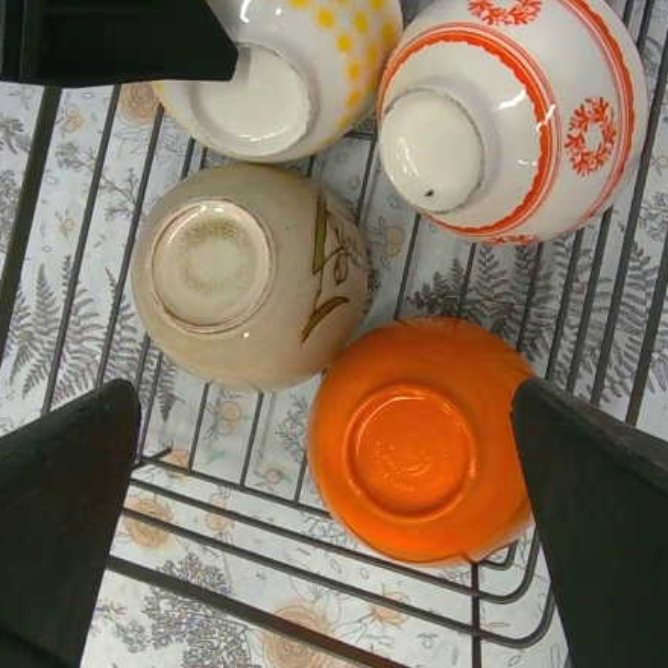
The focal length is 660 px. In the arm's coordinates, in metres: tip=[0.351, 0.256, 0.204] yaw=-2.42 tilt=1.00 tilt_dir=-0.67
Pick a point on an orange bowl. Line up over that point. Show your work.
Orange bowl: at (415, 441)
Going straight down, the gripper lands at: (407, 384)
Offset right in the picture ≈ 0.002 m
Offset up in the picture ≈ -0.023 m
Picture right, in the arm's axes = (cos(yaw), sin(yaw)) = (cos(-2.42), sin(-2.42)) = (-0.751, -0.661)
Picture up, in the arm's axes = (-sin(yaw), cos(yaw)) = (0.661, -0.751)
Move = offset right × picture right + offset up × picture up = 0.002 × (-0.751, -0.661) + (-0.023) × (0.661, -0.751) = (-0.017, 0.016) m
Goal = tip + move = (0.351, 0.256) + (-0.017, 0.016) = (0.334, 0.272) m
Length of the move = √((-0.017)² + 0.016²) = 0.023 m
Lined up before the move (within 0.02 m)? 0.023 ≥ 0.02, so no
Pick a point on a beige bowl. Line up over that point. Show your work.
Beige bowl: at (248, 274)
Going straight down, the gripper lands at: (407, 384)
Offset right in the picture ≈ -0.065 m
Offset up in the picture ≈ 0.045 m
Picture right, in the arm's axes = (cos(yaw), sin(yaw)) = (cos(-2.42), sin(-2.42)) = (-0.751, -0.661)
Picture up, in the arm's axes = (-sin(yaw), cos(yaw)) = (0.661, -0.751)
Move = offset right × picture right + offset up × picture up = -0.065 × (-0.751, -0.661) + 0.045 × (0.661, -0.751) = (0.079, 0.009) m
Goal = tip + move = (0.351, 0.256) + (0.079, 0.009) = (0.430, 0.265) m
Length of the move = √(0.079² + 0.009²) = 0.080 m
Lined up before the move (within 0.02 m)? 0.080 ≥ 0.02, so no
